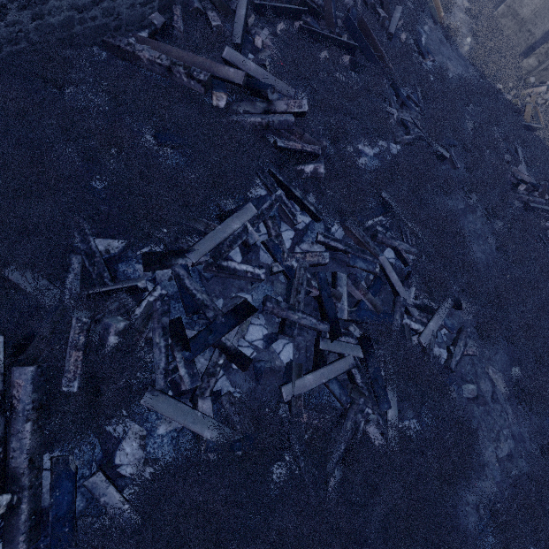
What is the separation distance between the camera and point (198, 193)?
13.5 feet

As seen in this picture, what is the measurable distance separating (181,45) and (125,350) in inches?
203

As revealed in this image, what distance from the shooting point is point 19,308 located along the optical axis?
2.92 metres

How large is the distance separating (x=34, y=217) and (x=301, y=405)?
13.3 ft

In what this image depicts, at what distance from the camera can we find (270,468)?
11.7ft

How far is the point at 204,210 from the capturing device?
172 inches

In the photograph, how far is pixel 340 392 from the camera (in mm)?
4327

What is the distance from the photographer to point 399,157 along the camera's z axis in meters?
6.66

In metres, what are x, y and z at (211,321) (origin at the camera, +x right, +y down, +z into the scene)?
(-0.84, 0.63, 3.78)

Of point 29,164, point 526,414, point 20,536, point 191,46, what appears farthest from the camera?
point 526,414

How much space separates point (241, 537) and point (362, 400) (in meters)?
2.31

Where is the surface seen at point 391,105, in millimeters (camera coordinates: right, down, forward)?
(3132, -4533, 7645)

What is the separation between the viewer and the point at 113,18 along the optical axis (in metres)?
4.40

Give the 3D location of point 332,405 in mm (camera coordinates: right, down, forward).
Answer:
(870, 1954, 4220)

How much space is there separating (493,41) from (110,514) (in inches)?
752

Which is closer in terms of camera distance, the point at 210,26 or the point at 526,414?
the point at 210,26

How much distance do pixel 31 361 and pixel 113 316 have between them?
82 cm

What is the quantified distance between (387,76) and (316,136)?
13.2 ft

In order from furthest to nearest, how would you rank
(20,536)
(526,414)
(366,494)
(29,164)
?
(526,414) → (366,494) → (29,164) → (20,536)

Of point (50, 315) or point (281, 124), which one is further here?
point (281, 124)

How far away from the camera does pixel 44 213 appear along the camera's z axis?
323 cm

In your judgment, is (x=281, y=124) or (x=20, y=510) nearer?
(x=20, y=510)

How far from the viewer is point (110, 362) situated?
10.2 feet
